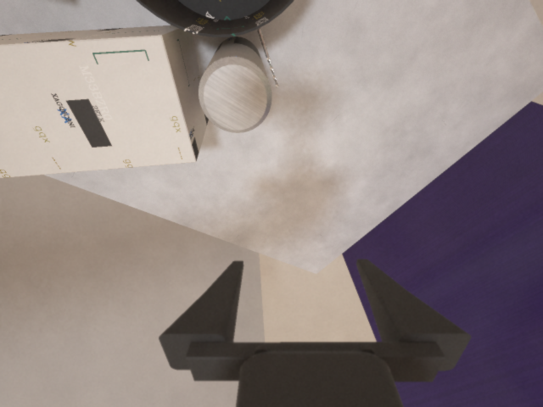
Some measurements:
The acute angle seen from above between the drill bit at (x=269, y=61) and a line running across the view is 70°.
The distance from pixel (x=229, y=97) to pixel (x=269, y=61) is 14 cm.
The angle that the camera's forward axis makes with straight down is 40°.
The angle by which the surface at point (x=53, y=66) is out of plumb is 90°.
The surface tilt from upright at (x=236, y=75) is 90°.
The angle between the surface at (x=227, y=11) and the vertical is 90°.
